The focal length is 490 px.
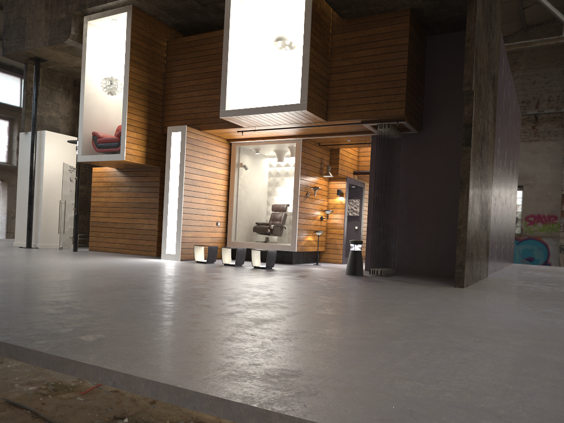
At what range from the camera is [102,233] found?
13033 mm

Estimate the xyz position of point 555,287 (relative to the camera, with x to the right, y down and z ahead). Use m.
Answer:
(5.11, 0.96, 9.11)

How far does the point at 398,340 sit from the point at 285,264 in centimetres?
803

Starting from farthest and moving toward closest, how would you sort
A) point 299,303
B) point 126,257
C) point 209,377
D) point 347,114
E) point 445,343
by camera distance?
point 126,257 > point 347,114 > point 299,303 > point 445,343 > point 209,377

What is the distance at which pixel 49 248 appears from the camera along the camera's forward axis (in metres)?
13.4

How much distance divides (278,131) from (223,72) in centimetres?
188

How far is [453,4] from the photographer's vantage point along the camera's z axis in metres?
8.90

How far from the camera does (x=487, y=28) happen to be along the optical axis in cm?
894

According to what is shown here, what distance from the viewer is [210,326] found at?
3.84 m

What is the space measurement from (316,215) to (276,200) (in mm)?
1721

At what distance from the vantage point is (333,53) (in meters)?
9.87

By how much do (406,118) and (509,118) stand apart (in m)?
6.91

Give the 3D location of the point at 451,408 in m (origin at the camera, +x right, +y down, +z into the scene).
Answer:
(0.78, 0.79, 2.23)

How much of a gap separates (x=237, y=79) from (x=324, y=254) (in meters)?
5.17

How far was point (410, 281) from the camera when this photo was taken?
8734 millimetres

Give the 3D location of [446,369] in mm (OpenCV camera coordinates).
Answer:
(981, 797, 2901)

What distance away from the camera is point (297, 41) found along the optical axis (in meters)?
11.2

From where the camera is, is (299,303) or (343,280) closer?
(299,303)

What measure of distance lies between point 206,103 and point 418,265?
6070 millimetres

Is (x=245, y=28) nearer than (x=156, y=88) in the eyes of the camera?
Yes

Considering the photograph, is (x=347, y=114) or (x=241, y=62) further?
(x=241, y=62)

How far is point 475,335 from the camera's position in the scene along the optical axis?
400cm

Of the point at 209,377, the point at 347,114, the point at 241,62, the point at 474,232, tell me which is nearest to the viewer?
the point at 209,377
